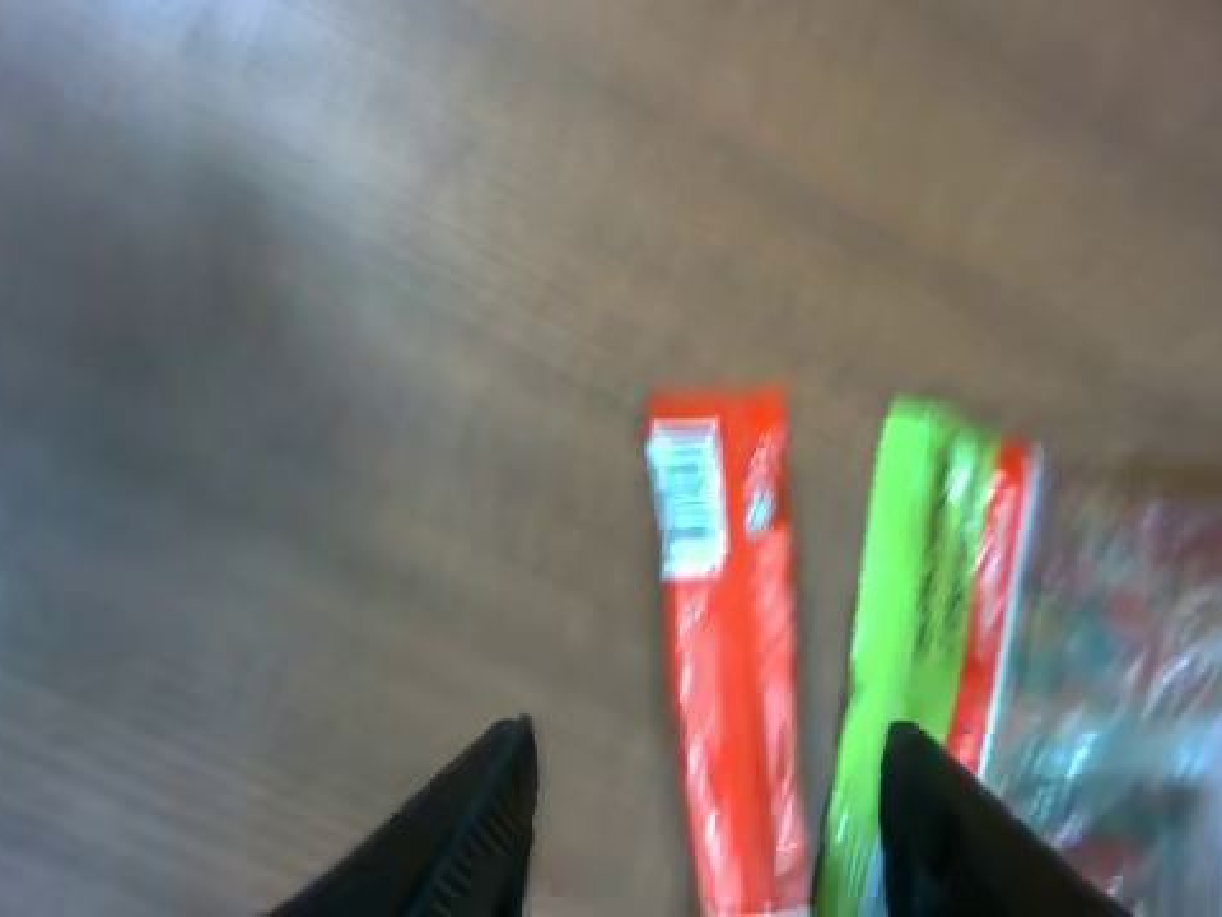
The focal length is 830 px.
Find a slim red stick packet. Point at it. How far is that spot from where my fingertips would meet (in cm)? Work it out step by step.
Where the fingertips would meet: pixel (706, 759), depth ≈ 9.5 cm
Slim red stick packet: pixel (729, 635), depth ≈ 20.3 cm
Forward = object depth - fingertip depth = 20.3 - 9.5 = 10.8 cm
Right of the fingertips ≈ 0.6 cm
Down from the fingertips ≈ 0.9 cm
Distance = √(forward² + right² + down²) = √(10.8² + 0.6² + 0.9²) = 10.9 cm
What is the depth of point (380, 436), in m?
0.193
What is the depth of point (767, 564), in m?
0.204
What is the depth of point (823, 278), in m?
0.205
